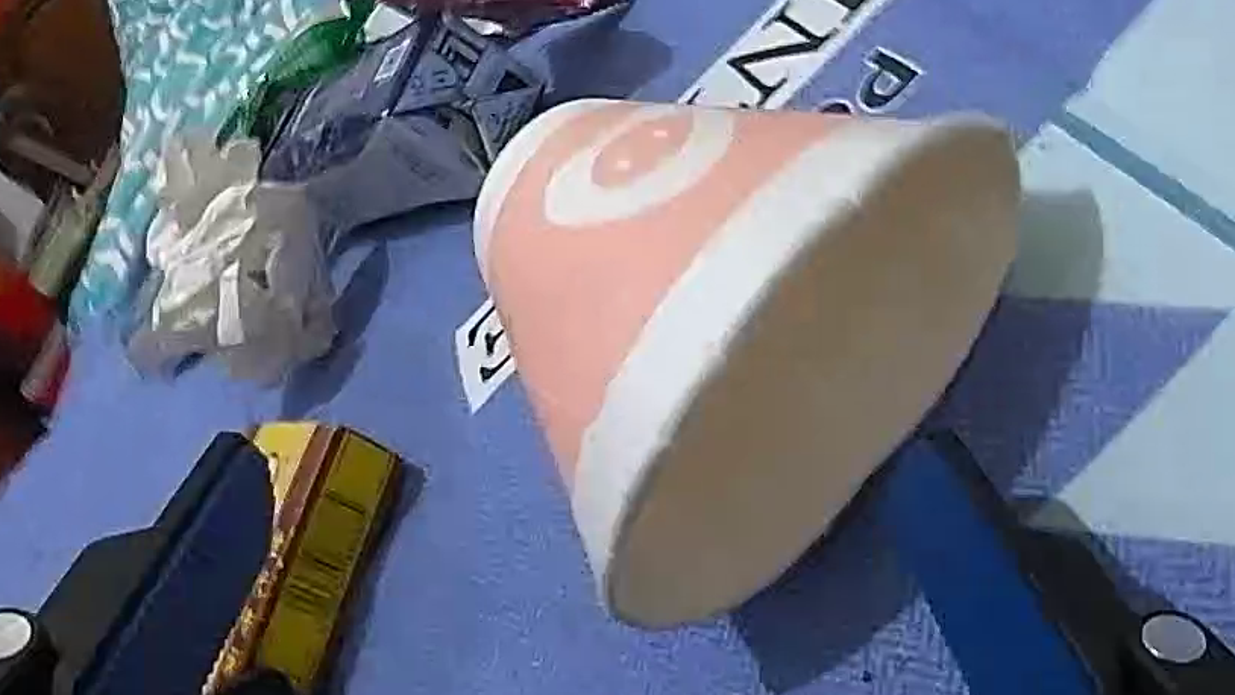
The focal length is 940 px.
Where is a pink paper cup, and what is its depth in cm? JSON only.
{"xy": [733, 330], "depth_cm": 10.1}
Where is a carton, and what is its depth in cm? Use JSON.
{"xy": [308, 604], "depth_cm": 20.9}
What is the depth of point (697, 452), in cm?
10.5
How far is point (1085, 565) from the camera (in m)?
0.079
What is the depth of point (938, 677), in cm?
11.0
